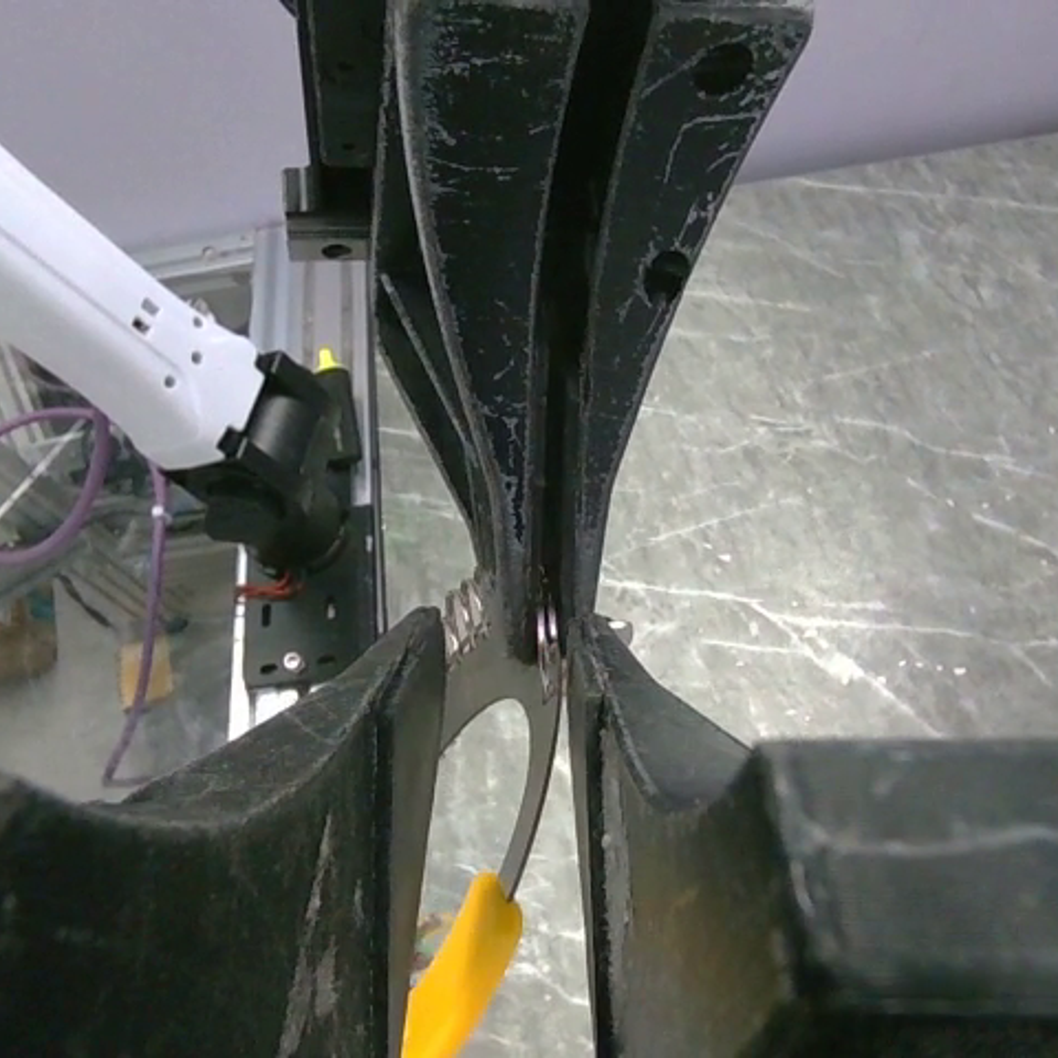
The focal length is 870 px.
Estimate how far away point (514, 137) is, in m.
0.11
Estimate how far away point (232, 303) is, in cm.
68.5
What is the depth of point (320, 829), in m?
0.07
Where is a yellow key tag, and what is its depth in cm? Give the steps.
Position in the image: (450, 997)
Edges: (435, 958), (495, 991)
Size in pixels = sqrt((495 - 435)^2 + (991 - 958)^2) = 68 px
Actual size ≈ 1.2 cm
Depth = focal length * actual size / size in pixels = 870 * 1.2 / 68 = 15.4 cm
